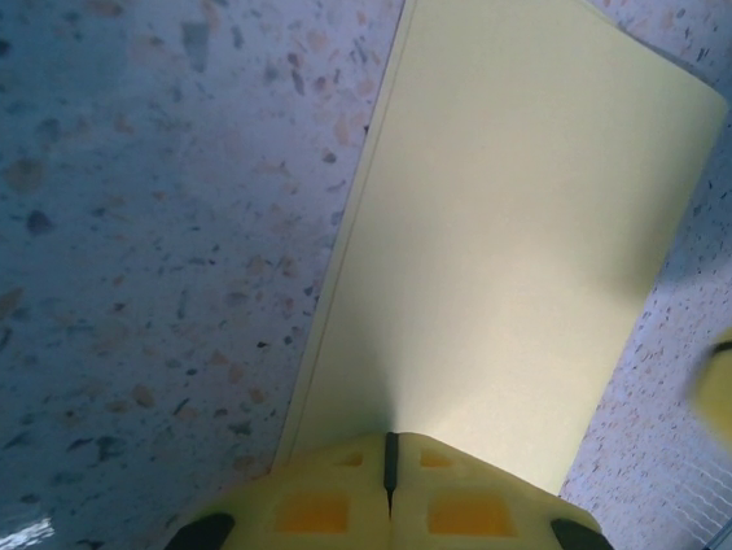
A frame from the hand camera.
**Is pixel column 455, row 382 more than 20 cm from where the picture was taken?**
no

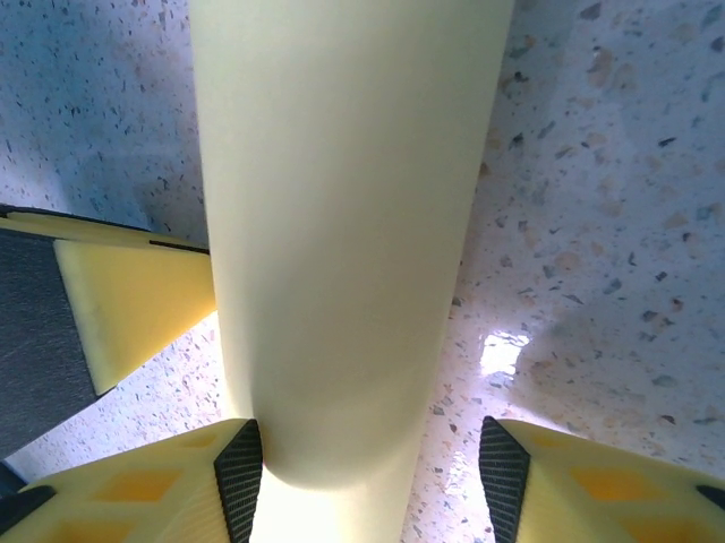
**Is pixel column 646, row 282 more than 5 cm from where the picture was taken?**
yes

